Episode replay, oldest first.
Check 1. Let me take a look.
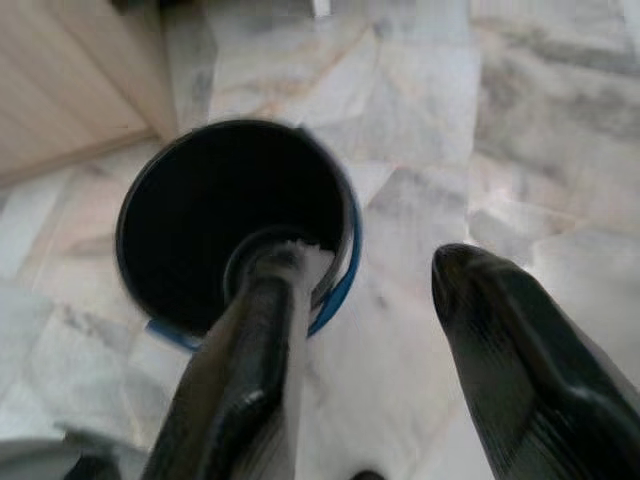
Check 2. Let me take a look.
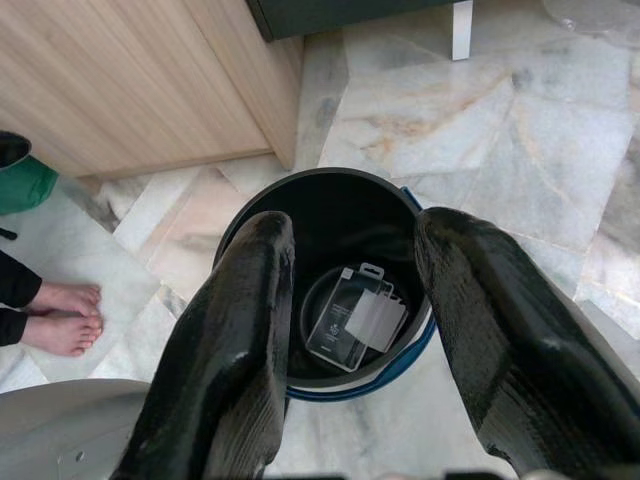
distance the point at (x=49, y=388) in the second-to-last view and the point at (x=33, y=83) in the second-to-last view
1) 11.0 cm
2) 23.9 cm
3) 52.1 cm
3
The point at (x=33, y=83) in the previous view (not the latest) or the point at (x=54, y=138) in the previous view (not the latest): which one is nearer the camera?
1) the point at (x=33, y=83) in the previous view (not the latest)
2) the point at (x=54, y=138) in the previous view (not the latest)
1
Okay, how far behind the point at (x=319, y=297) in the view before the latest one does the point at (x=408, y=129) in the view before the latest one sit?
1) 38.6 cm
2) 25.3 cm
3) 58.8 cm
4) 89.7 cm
1
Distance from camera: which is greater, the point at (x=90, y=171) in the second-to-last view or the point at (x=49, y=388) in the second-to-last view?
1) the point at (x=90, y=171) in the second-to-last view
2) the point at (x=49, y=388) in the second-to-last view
1
